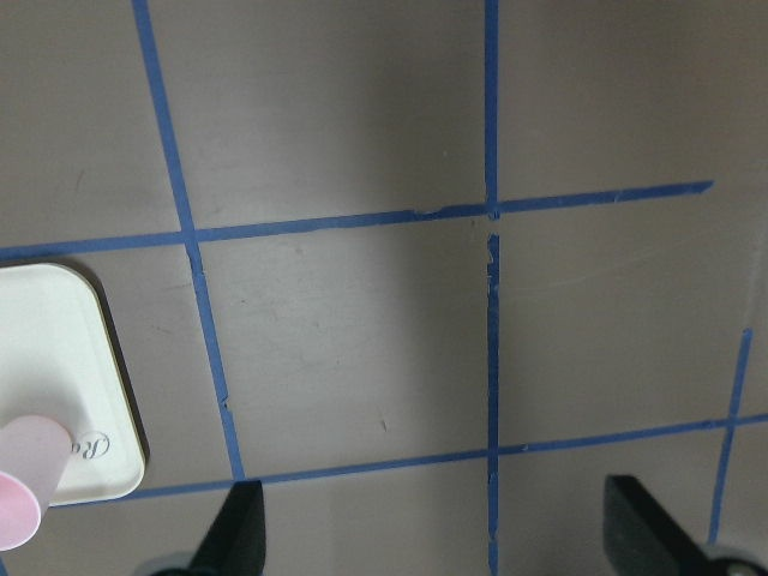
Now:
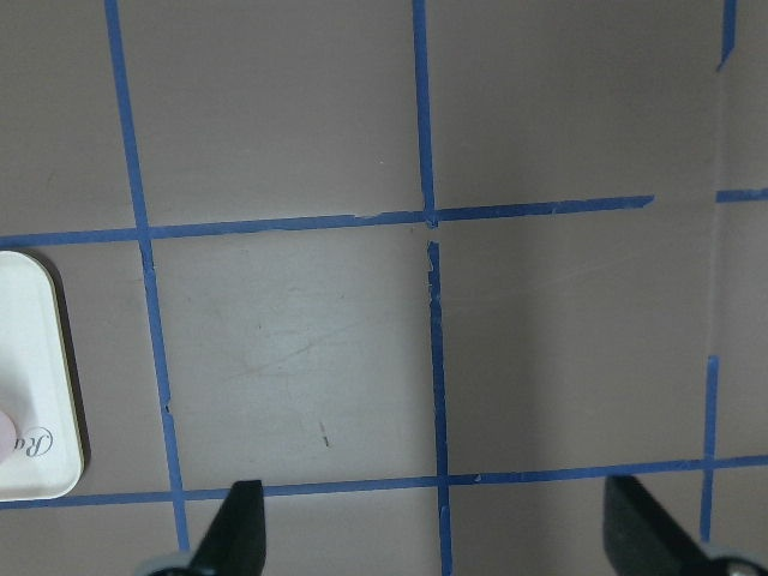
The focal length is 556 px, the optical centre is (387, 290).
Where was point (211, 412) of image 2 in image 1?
[270, 406]
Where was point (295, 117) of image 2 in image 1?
[352, 107]
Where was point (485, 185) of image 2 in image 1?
[549, 175]
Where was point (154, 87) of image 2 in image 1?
[192, 75]
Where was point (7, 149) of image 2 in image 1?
[26, 150]
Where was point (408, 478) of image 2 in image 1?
[461, 452]
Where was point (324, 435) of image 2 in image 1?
[382, 419]
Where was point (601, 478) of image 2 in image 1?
[637, 440]
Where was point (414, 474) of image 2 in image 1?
[466, 449]
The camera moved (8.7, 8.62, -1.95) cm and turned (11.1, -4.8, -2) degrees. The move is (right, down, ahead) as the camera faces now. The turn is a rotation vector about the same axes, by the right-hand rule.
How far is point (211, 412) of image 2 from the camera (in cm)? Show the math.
Same point in image 1: (270, 406)
Lens distortion: small
Without the rotation = (270, 406) rotated by (-11.1, 4.8, 2) degrees = (306, 518)
Parallax in y = 518 - 412 = 106 px
Pixels from centre = 518 - 290 = 228 px
Depth = (focal length * move down - pixels from centre * move ahead) / parallax = (556 * 8.62 - 228 * (-1.95)) / 106 = (4792.72 - (-444.6)) / 106 = 5237.32 / 106 = 49.4 cm
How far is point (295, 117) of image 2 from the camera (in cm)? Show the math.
Same point in image 1: (352, 107)
Lens distortion: small
Without the rotation = (352, 107) rotated by (-11.1, 4.8, 2) degrees = (404, 221)
Parallax in x = 404 - 295 = 109 px
Pixels from centre = 404 - 387 = 17 px
Depth = (focal length * move right - pixels from centre * move ahead) / parallax = (556 * 8.7 - 17 * (-1.95)) / 109 = (4837.2 - (-33.15)) / 109 = 4870.35 / 109 = 44.7 cm
